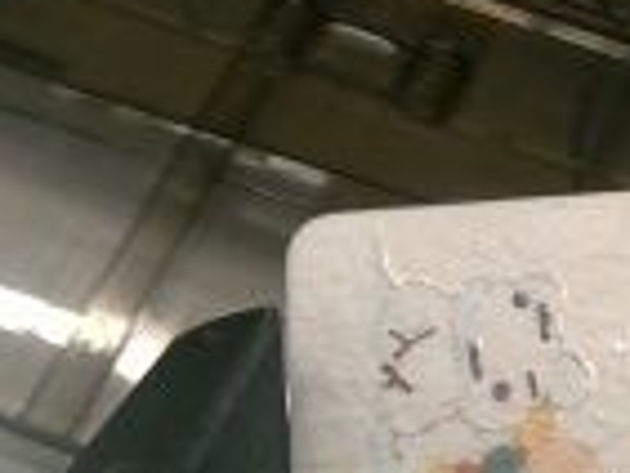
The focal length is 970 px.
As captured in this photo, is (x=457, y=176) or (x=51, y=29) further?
(x=51, y=29)

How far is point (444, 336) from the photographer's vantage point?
8.7 centimetres

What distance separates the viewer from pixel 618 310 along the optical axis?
3.35 inches

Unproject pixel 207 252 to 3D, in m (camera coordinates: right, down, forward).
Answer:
(-0.021, 0.004, 0.203)

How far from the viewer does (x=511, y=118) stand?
0.158 m

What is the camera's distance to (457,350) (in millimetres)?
87

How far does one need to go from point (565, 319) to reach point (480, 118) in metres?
0.079

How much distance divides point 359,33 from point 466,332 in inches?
3.18

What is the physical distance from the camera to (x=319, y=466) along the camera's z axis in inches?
3.40

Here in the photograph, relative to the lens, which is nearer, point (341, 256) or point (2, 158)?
point (341, 256)

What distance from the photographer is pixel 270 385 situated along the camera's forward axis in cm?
8.8

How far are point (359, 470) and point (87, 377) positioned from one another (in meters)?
0.117

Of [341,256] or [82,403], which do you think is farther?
[82,403]

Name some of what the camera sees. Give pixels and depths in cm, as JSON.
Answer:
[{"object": "white square packet", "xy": [565, 461], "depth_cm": 8.1}]

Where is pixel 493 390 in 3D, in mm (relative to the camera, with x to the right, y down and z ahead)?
(16, 14, 84)

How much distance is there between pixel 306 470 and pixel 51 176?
14.3 centimetres

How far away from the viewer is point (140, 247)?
20.5cm

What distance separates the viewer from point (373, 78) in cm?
15.4
